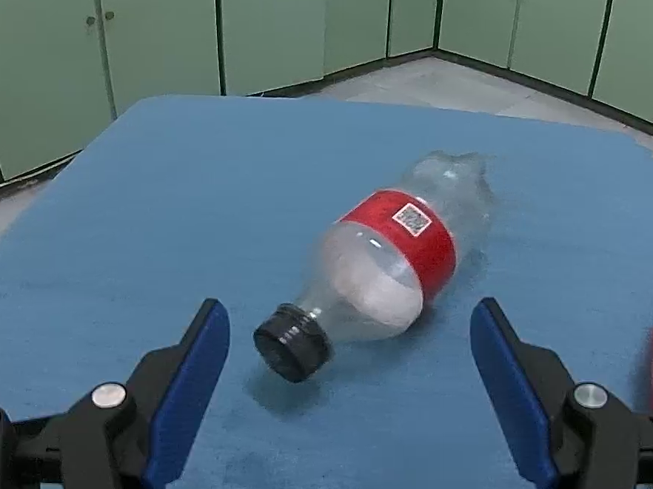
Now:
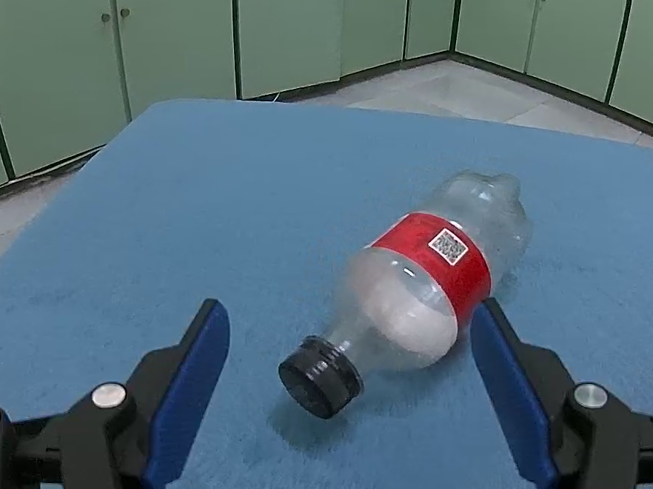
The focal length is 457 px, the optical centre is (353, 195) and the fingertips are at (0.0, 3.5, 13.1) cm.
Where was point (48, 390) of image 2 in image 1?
[40, 375]
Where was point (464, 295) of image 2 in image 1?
[429, 267]
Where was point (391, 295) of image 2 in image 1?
[359, 268]
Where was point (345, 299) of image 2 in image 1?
[316, 271]
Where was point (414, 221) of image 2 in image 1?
[381, 197]
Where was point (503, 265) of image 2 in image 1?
[469, 241]
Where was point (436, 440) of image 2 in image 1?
[408, 409]
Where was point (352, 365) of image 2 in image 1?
[322, 331]
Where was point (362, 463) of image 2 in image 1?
[334, 427]
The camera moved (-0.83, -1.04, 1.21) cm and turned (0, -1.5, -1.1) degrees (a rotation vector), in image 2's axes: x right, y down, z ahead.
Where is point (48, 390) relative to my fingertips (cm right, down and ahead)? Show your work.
In image 1: (40, 375)
Lens distortion: too large to triangulate
Estimated depth ≈ 17.1 cm
Right of the camera ≈ -15.0 cm
Down from the camera ≈ 9.5 cm
Offset = (right, down, depth) - fingertips = (-15.0, 9.5, 17.1) - (0.0, 3.5, 13.1) = (-15.0, 6.0, 4.0) cm
Would closing now pinch that exact spot? no
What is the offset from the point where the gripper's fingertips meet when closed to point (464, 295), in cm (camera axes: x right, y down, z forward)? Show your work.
In image 1: (429, 267)
Lens distortion: too large to triangulate
Estimated depth ≈ 18.4 cm
Right of the camera ≈ 4.6 cm
Down from the camera ≈ 4.2 cm
Offset = (right, down, depth) - fingertips = (4.6, 4.2, 18.4) - (0.0, 3.5, 13.1) = (4.6, 0.7, 5.3) cm
Would closing now pinch that exact spot? no
